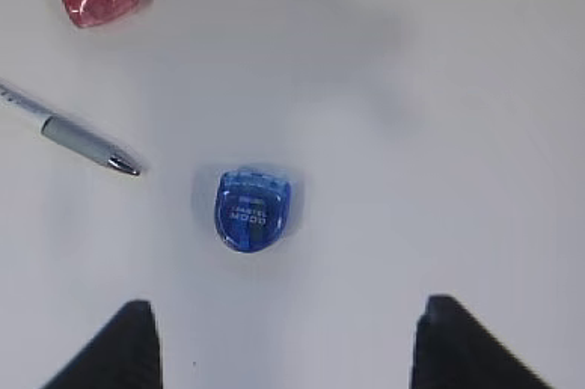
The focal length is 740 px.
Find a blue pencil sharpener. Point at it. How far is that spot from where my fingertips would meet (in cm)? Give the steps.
Where the fingertips would meet: at (282, 319), depth ~ 12.1 cm
Blue pencil sharpener: at (248, 208), depth ~ 37.1 cm
Ahead = object depth - fingertip depth = 37.1 - 12.1 = 25.0 cm
Right of the fingertips ~ -2.0 cm
Down from the fingertips ~ -0.3 cm
Straight-line distance = sqrt(ahead**2 + right**2 + down**2) = sqrt(25.0**2 + (-2.0)**2 + (-0.3)**2) = 25.1 cm
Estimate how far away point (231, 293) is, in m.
0.388
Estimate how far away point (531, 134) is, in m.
0.379
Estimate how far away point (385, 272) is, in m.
0.382
